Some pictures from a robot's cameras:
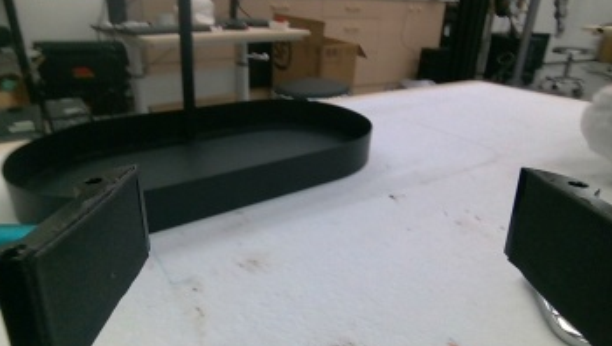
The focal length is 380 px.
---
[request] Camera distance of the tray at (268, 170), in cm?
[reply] approx. 26.3 cm
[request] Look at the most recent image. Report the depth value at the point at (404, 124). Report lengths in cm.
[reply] approx. 45.4 cm
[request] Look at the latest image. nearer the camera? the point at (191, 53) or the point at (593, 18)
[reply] the point at (191, 53)
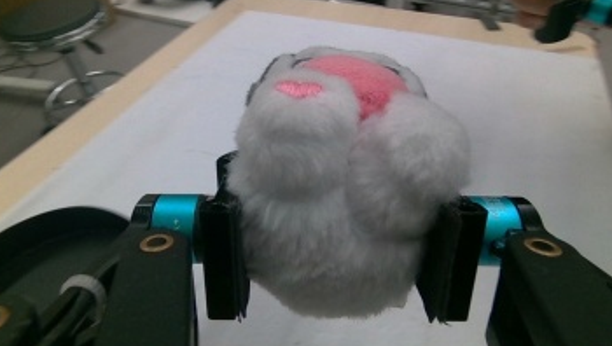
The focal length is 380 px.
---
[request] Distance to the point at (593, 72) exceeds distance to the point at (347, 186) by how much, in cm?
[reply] approx. 38.6 cm
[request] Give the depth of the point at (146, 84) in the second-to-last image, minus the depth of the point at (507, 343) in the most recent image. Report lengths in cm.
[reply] 164.4 cm
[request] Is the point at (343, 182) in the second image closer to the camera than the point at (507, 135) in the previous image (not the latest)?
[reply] yes
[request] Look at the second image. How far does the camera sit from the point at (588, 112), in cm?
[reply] approx. 41.1 cm
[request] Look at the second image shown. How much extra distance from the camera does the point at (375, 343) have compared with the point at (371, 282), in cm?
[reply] approx. 16.8 cm
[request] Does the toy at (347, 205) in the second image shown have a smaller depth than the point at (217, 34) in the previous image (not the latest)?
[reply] yes
